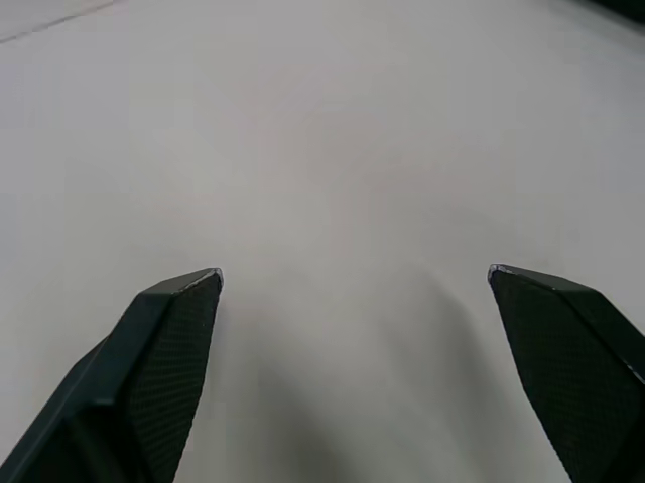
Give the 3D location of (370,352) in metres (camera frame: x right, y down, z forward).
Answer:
(0.014, 0.033, 0.116)

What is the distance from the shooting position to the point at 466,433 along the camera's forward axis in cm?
10.1

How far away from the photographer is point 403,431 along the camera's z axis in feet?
0.34

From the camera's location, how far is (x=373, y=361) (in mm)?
114

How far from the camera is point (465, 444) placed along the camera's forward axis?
0.10m

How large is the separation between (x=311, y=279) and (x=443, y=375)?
0.05 metres

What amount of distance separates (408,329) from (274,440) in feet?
0.16

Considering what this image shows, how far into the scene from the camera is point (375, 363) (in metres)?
0.11

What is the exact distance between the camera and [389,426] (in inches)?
4.12

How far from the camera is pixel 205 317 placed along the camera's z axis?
3.49 inches

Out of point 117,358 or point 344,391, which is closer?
point 117,358

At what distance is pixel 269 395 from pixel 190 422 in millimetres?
32

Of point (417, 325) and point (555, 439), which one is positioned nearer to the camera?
point (555, 439)

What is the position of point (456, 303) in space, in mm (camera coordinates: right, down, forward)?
(41, 20, 121)

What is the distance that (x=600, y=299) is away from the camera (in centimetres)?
7.0

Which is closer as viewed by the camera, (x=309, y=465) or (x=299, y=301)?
(x=309, y=465)

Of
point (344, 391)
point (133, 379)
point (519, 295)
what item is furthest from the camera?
point (344, 391)

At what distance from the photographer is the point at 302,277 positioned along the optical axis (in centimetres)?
12.8

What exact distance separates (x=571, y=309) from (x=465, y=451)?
5.2 centimetres

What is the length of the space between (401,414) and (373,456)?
0.043 ft

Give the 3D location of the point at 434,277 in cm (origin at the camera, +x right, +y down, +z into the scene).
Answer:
(3.6, 1.2, 12.7)

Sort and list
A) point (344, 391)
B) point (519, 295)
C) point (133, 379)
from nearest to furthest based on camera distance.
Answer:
point (133, 379) < point (519, 295) < point (344, 391)

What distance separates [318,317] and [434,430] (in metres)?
0.04
